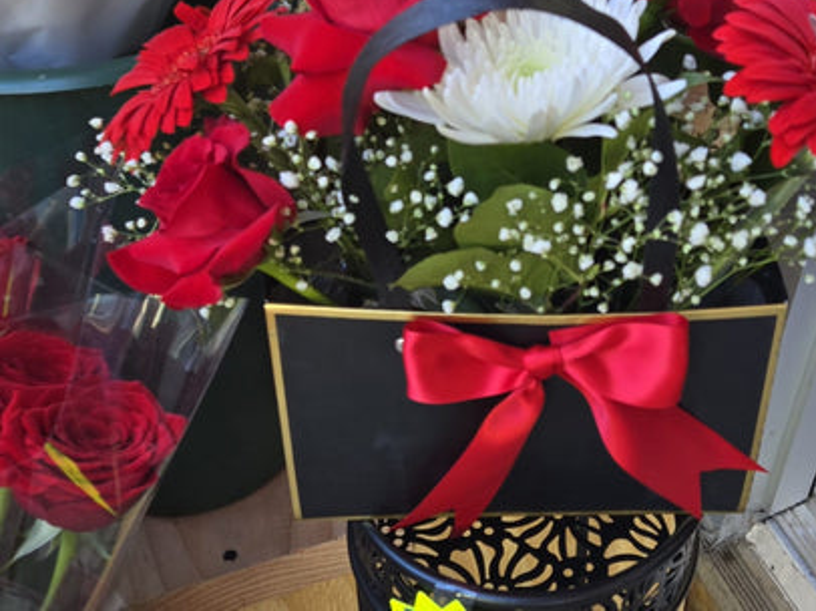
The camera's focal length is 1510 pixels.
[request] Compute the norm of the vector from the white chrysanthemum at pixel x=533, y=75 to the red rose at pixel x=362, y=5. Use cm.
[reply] Around 7.2 centimetres
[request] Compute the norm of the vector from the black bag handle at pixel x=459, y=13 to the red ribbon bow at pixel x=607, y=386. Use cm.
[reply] Around 17.2 centimetres
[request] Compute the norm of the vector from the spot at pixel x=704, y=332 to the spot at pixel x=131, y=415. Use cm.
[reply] Around 26.3 centimetres
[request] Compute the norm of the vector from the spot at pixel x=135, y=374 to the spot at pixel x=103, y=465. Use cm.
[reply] Around 5.5 centimetres
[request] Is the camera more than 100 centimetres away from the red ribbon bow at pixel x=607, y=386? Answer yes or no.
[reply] No
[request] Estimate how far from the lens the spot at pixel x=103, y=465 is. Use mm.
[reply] Around 664 millimetres
